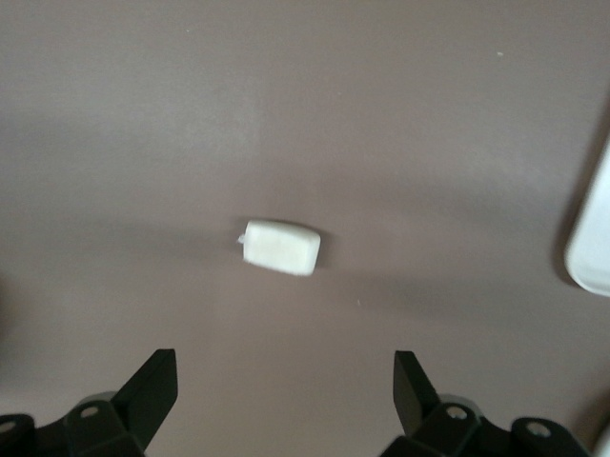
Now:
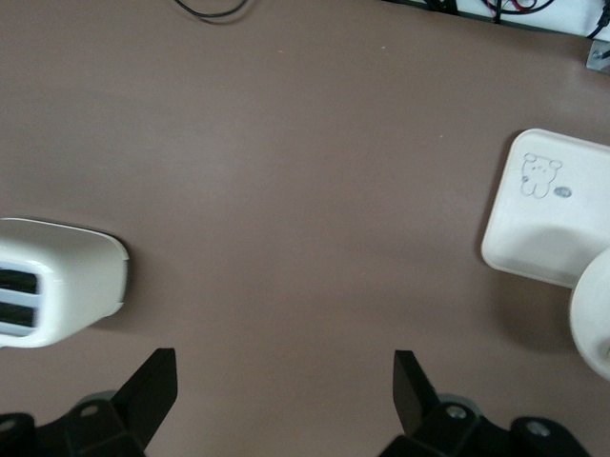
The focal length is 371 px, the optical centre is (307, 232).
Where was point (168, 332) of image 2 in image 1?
[61, 388]
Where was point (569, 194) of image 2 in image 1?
out of view
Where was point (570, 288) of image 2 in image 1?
out of view
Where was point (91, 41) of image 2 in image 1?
out of view
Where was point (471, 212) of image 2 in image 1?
[553, 187]
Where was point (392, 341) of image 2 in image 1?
hidden
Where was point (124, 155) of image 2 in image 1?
out of view
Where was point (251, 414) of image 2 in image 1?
out of view
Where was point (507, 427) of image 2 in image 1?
on the gripper
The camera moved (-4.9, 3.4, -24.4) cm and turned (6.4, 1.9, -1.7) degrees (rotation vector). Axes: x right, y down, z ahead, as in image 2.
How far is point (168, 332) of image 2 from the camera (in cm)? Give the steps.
Same point in image 1: (61, 388)
Lens distortion: small
Without the rotation = (61, 388) rotated by (-6.4, -1.9, 1.7) degrees = (23, 436)
Disparity in x = 23 - 168 = -145 px
Pixels from centre = 23 - 307 = -284 px
Depth = (focal length * move right - pixels from centre * move ahead) / disparity = (371 * (-4.9) - (-284) * (-24.4)) / (-145) = (-1817.9 - 6929.6) / (-145) = -8747.5 / (-145) = 60.3 cm
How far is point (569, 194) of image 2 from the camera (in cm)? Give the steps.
Same point in image 1: out of view, so can't triangulate
Depth by eye ~ 57.4 cm
